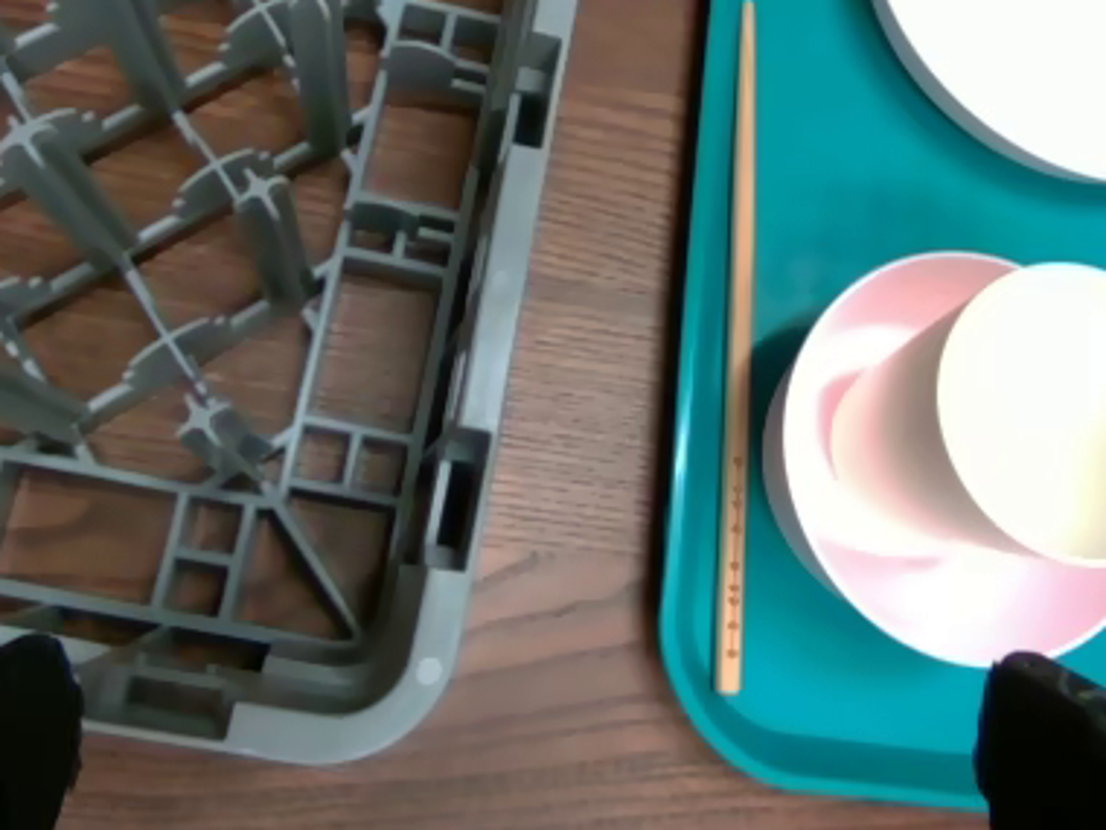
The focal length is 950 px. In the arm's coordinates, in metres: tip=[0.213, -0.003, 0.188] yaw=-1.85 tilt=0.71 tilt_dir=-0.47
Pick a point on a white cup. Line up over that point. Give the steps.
White cup: pixel (1025, 444)
Where the gripper would land: (446, 635)
Error right in the picture ~ 0.141 m
Error up in the picture ~ 0.045 m
Picture right, in the arm's axes = (cos(yaw), sin(yaw)) = (cos(-1.85), sin(-1.85)) = (-0.276, -0.961)
Picture up, in the arm's axes = (-sin(yaw), cos(yaw)) = (0.961, -0.276)
Move = error right * picture right + error up * picture up = 0.141 * (-0.276, -0.961) + 0.045 * (0.961, -0.276) = (0.004, -0.148) m
Goal = tip + move = (0.213, -0.003) + (0.004, -0.148) = (0.217, -0.151) m
Length of the move = sqrt(0.004**2 + (-0.148)**2) = 0.148 m
Lined up before the move (within 0.02 m)? 0.148 >= 0.02, so no
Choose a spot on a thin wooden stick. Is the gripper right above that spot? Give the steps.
Thin wooden stick: pixel (734, 502)
Where the gripper would land: (446, 635)
Error right in the picture ~ 0.099 m
Error up in the picture ~ 0.036 m
Picture right, in the arm's axes = (cos(yaw), sin(yaw)) = (cos(-1.85), sin(-1.85)) = (-0.276, -0.961)
Picture up, in the arm's axes = (-sin(yaw), cos(yaw)) = (0.961, -0.276)
Move = error right * picture right + error up * picture up = 0.099 * (-0.276, -0.961) + 0.036 * (0.961, -0.276) = (0.007, -0.105) m
Goal = tip + move = (0.213, -0.003) + (0.007, -0.105) = (0.220, -0.108) m
Length of the move = sqrt(0.007**2 + (-0.105)**2) = 0.105 m
Lined up (within 0.02 m)? 0.105 >= 0.02, so no
